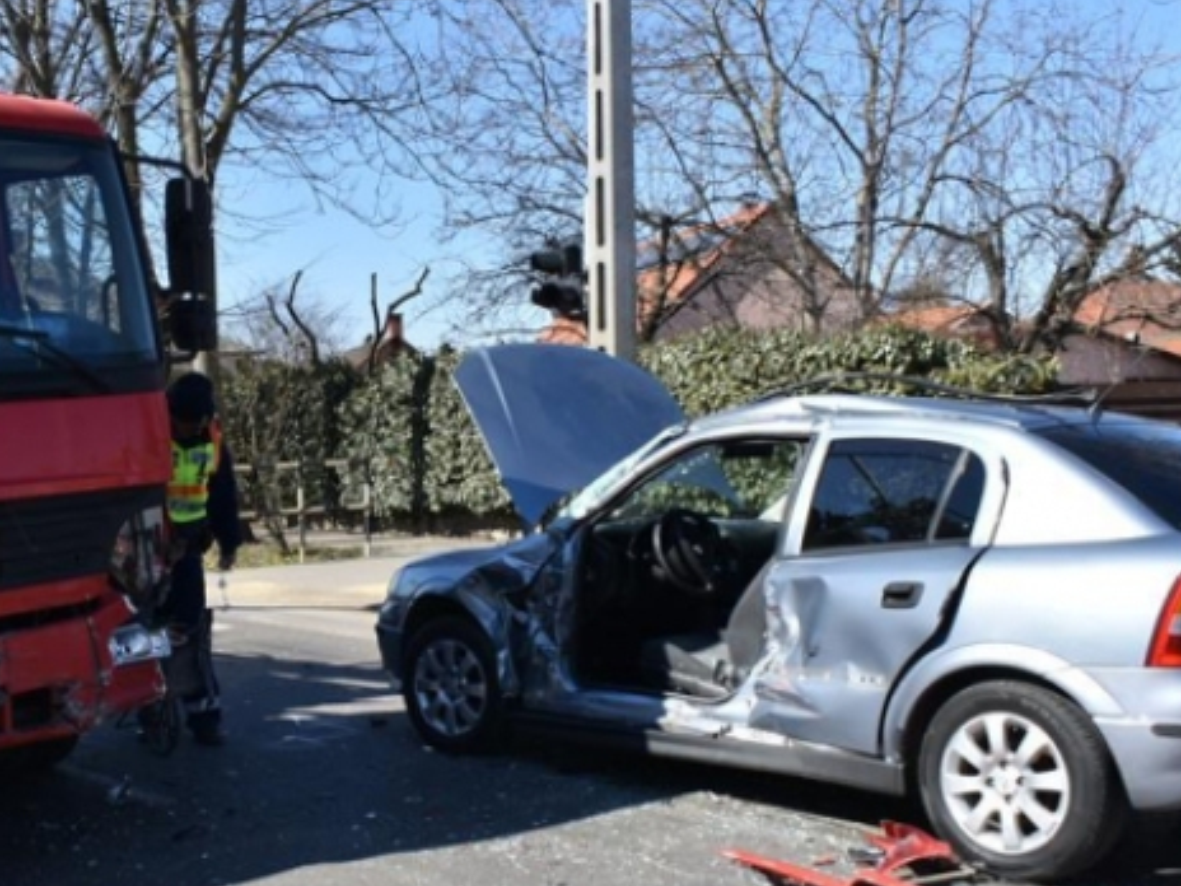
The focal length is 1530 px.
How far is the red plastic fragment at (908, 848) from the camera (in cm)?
518.2
